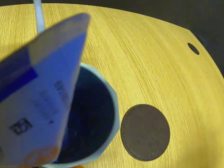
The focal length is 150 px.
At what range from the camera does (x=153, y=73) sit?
0.359m

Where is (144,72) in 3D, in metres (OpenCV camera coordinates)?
(0.078, -0.030, 0.348)

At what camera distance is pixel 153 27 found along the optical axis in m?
0.450

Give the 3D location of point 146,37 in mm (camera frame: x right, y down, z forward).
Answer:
(110, -147, 413)

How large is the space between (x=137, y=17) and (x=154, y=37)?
84 millimetres

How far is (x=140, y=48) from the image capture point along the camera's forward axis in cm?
38.2

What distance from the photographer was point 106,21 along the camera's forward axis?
363 millimetres

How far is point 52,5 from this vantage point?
30.5cm

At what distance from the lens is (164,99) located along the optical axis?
13.21 inches

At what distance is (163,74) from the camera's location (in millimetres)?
377

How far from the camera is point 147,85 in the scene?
0.333 meters

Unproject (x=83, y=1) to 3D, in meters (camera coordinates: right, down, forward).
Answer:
(-0.048, -0.236, 0.325)

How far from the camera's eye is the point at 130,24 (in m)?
0.400
